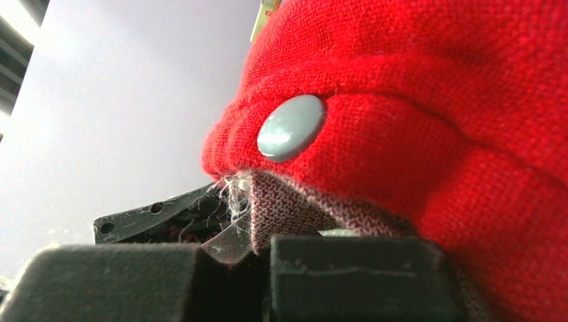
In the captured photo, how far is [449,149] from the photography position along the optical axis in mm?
61

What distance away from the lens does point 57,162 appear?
773 millimetres

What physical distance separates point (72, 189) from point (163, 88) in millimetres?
363

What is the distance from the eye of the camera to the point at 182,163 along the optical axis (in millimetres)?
817

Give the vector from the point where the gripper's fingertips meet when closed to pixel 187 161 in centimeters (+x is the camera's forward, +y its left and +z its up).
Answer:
(67.0, 28.3, 1.4)

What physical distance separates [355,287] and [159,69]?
922 millimetres

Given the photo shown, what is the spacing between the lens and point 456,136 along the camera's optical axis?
61 millimetres

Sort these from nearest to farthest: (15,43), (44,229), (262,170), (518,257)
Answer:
1. (518,257)
2. (262,170)
3. (44,229)
4. (15,43)

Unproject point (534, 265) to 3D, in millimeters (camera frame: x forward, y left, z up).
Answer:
(55, -47, -20)

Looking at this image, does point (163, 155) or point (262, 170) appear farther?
point (163, 155)

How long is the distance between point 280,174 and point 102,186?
2.879ft

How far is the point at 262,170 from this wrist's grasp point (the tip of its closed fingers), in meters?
0.074

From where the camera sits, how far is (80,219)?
0.772 metres

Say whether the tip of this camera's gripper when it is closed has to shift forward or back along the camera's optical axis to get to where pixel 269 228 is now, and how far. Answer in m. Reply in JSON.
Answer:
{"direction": "back", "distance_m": 0.066}

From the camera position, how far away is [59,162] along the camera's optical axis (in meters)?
0.774

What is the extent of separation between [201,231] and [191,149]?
665mm

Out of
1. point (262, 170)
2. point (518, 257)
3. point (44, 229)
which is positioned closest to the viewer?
point (518, 257)

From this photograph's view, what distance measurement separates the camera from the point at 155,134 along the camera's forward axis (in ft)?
2.671

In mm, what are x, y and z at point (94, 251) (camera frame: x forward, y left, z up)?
(34, 23, -11)

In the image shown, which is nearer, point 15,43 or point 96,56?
point 96,56

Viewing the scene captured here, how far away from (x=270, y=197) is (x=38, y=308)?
5.4 cm

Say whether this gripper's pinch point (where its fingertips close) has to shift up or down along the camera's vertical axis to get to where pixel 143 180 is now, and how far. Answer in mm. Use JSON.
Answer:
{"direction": "down", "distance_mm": 40}

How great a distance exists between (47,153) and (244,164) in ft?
3.081

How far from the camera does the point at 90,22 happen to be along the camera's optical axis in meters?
0.809

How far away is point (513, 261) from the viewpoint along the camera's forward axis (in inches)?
2.21

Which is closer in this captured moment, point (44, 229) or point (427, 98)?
point (427, 98)

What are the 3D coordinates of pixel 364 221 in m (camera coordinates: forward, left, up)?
(0.067, -0.017, -0.014)
